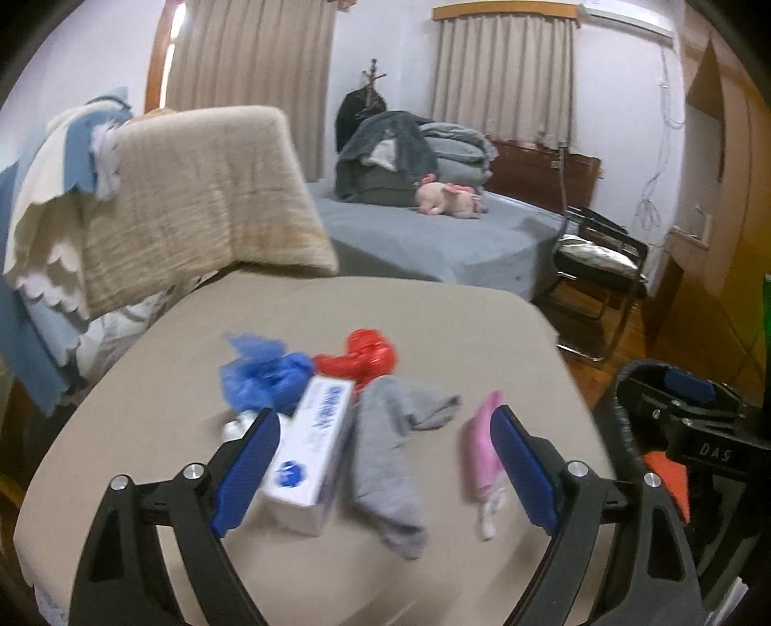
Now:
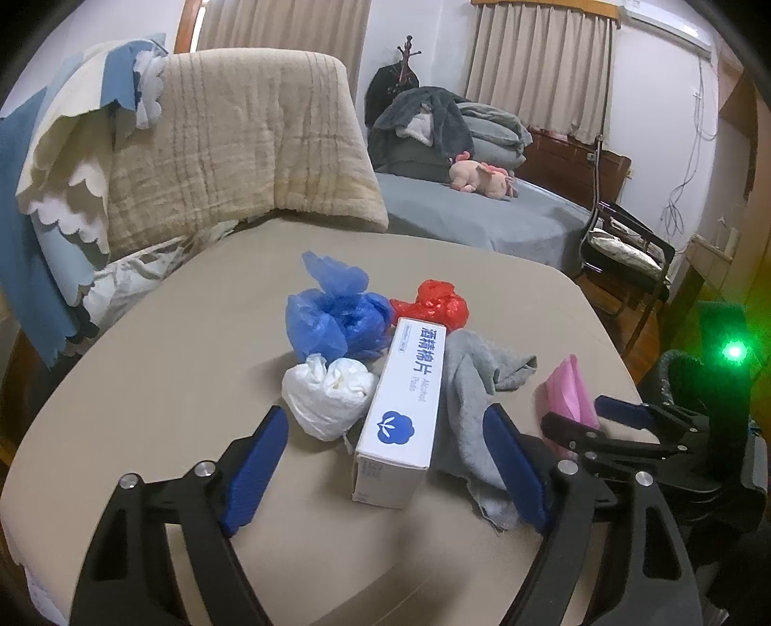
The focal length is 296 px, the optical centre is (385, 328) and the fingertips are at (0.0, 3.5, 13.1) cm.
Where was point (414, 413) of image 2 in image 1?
[308, 462]
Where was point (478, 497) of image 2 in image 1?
[383, 530]
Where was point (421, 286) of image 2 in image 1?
[349, 338]
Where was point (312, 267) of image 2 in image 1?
[233, 343]
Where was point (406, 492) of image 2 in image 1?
[311, 523]
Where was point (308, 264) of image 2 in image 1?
[229, 341]
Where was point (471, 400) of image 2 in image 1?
[368, 448]
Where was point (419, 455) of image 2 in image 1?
[308, 496]
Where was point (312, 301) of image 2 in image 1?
[237, 369]
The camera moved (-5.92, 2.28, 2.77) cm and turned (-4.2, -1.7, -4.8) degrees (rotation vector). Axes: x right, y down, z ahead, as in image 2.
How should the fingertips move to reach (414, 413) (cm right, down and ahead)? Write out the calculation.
Same point in image 1: (308, 462)
Lens distortion: too large to triangulate
Depth ≈ 13.2 cm
Right of the camera = (x - centre x) · depth / focal length = (414 - 385) · 13.2 / 296 = 1.3 cm
Down from the camera = (y - centre y) · depth / focal length = (413 - 328) · 13.2 / 296 = 3.8 cm
Offset = (right, down, depth) - fingertips = (1.3, 3.8, 13.2) - (0.0, 3.5, 13.1) = (1.3, 0.3, 0.1) cm
Between the fingers? yes
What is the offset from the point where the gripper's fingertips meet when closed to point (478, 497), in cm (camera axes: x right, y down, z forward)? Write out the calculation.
Same point in image 1: (383, 530)
Lens distortion: too large to triangulate
Depth ≈ 14.4 cm
Right of the camera ≈ 5.3 cm
Down from the camera ≈ 9.7 cm
Offset = (right, down, depth) - fingertips = (5.3, 9.7, 14.4) - (0.0, 3.5, 13.1) = (5.3, 6.2, 1.3) cm
Between the fingers? no
